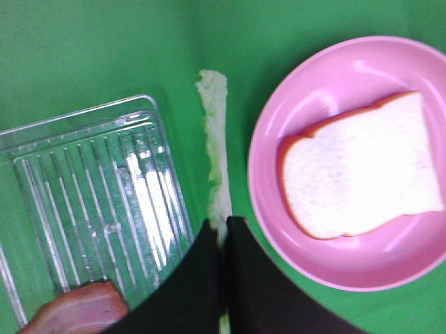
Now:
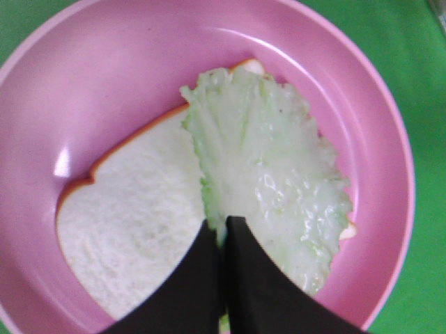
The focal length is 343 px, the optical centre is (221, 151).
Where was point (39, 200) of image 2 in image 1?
[272, 139]
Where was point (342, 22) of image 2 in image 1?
out of view
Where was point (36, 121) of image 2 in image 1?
[287, 96]
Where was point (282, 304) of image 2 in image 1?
on the gripper
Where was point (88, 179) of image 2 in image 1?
[308, 136]
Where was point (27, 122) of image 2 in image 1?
[284, 95]
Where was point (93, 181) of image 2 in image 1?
[312, 137]
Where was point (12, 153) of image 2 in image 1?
[273, 109]
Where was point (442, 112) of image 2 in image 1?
out of view
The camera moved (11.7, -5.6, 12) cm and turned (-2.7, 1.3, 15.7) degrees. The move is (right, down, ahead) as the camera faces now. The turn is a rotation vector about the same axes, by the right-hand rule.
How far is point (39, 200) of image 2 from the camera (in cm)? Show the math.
In image 1: (272, 139)
Lens distortion: small
With the camera's turn undone = (272, 139) rotated by (2.7, -1.3, -15.7) degrees = (257, 111)
Disparity in x = 257 − 39 = 218 px
Pixels from centre = 257 − 221 = 36 px
Depth = (focal length × move right − pixels from centre × move ahead) ÷ disparity = (343 × 11.7 − 36 × 12) ÷ 218 = (4013.1 − 432) ÷ 218 = 3581.1 ÷ 218 = 16.4 cm
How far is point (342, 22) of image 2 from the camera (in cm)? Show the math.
In image 1: out of view, so can't triangulate
Estimated depth ≈ 19.5 cm
